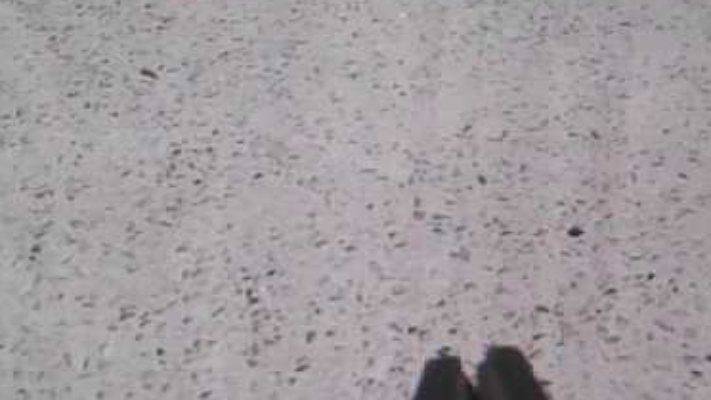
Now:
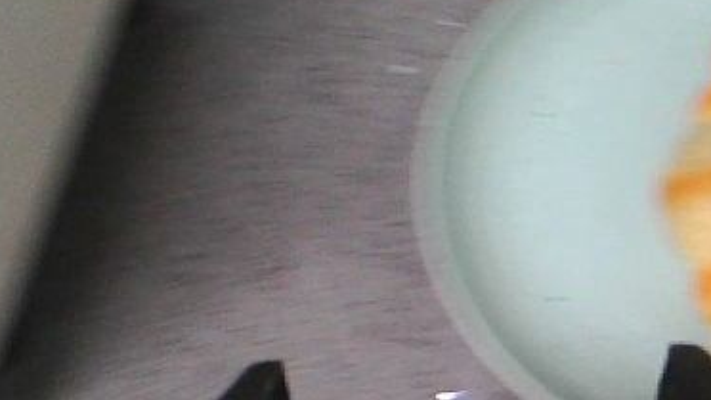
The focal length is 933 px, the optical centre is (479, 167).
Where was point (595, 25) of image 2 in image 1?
out of view
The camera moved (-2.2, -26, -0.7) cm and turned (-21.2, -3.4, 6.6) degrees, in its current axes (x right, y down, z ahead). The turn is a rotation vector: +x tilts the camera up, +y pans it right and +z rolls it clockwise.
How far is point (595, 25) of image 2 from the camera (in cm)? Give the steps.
Match in image 1: out of view, so can't triangulate
Depth by eye: about 34.4 cm
